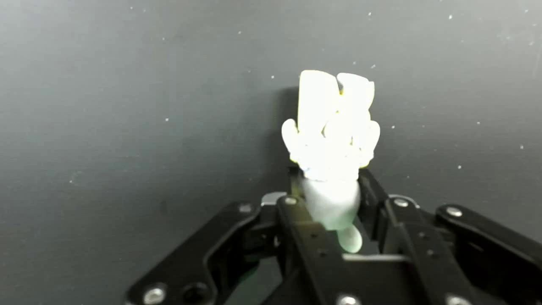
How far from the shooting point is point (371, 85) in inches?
6.57

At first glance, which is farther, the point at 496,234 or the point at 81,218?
the point at 81,218

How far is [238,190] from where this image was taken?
0.634 feet

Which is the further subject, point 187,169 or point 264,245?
point 187,169

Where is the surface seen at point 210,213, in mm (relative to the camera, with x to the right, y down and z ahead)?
(-39, 37, 194)

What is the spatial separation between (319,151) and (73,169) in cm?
14.0

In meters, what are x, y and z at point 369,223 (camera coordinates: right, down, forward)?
(0.045, 0.032, 0.144)

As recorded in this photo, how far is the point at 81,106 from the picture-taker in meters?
0.172

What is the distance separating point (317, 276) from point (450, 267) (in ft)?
0.120

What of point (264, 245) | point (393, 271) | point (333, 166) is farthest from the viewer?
point (333, 166)

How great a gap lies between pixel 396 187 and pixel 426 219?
0.085m

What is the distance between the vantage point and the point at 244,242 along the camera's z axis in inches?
4.49

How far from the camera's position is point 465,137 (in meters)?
0.205

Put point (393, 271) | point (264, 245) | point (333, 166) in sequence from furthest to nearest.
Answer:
point (333, 166), point (264, 245), point (393, 271)

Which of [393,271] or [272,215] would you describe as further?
[272,215]

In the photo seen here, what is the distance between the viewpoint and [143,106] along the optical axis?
17.6 cm

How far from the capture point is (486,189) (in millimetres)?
215

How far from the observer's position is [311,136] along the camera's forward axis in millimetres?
154

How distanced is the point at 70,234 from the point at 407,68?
0.227 metres

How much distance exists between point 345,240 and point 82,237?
0.511 feet

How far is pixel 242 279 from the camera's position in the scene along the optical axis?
117 mm

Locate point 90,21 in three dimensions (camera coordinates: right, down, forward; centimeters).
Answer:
(-9.6, -7.0, 16.4)

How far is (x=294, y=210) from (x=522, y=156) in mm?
189
